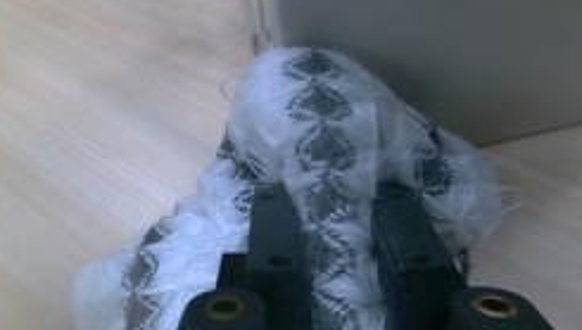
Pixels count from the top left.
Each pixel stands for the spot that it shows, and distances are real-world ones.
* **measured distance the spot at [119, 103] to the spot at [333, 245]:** 124mm.
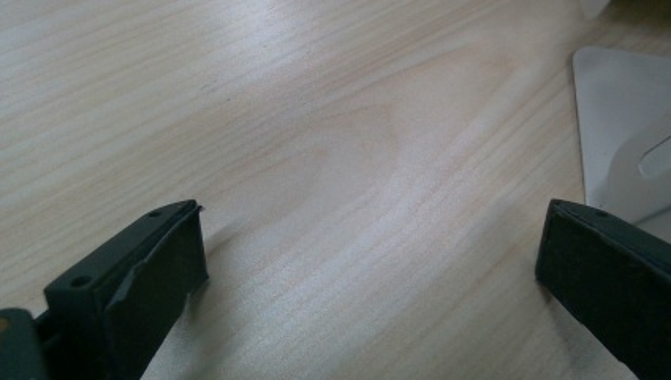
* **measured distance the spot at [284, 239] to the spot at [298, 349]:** 31mm.
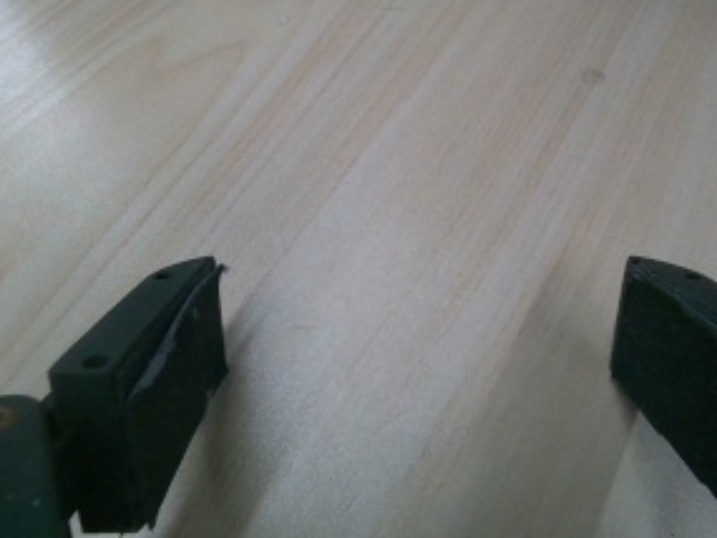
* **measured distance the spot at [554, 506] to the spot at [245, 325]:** 66mm.
